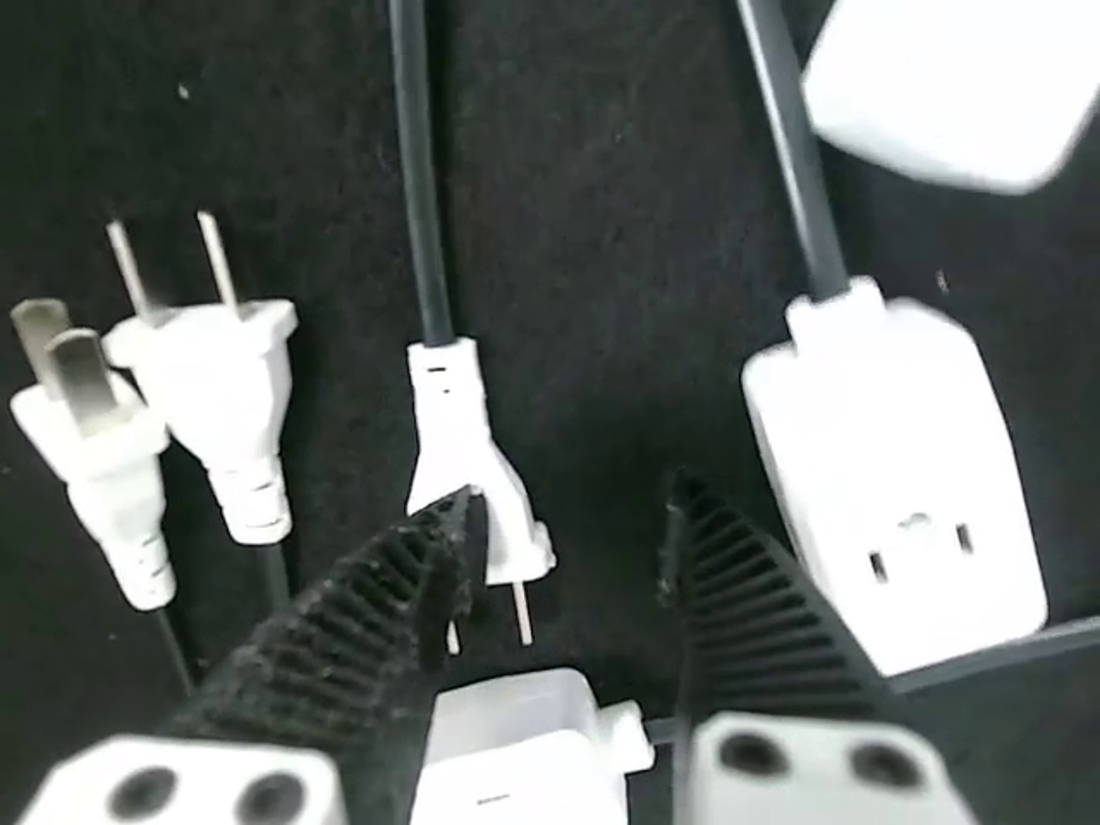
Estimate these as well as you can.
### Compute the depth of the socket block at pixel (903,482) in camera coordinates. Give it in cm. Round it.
The depth is 10 centimeters.

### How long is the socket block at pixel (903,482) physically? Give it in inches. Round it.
2 inches end to end.

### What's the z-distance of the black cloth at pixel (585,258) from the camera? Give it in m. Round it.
It's about 0.11 meters away.

